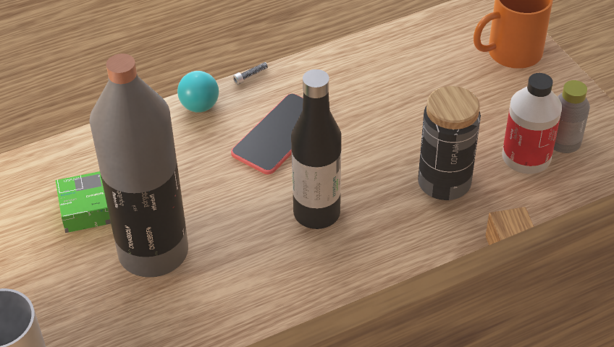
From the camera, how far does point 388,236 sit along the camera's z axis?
1.457 metres

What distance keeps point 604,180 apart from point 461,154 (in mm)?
219

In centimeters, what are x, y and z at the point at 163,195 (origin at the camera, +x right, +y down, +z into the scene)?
(-16.3, 2.5, 132.5)

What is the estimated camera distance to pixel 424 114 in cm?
142.3

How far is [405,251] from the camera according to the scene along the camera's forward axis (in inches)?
56.74

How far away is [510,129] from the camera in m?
1.495

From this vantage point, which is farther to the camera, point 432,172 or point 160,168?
point 432,172

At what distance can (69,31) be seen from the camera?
3.040 m

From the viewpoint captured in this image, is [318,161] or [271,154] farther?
[271,154]

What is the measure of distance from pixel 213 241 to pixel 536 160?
1.408 feet

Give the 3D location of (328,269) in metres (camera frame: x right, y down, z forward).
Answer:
(0.026, 0.117, 1.424)

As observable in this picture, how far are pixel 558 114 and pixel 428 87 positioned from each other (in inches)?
9.11

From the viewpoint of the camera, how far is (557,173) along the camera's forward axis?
5.004ft

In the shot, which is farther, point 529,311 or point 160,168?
point 160,168

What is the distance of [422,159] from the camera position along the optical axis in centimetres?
146.7

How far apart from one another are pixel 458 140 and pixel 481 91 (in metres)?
0.244

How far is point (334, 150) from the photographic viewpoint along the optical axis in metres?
1.374
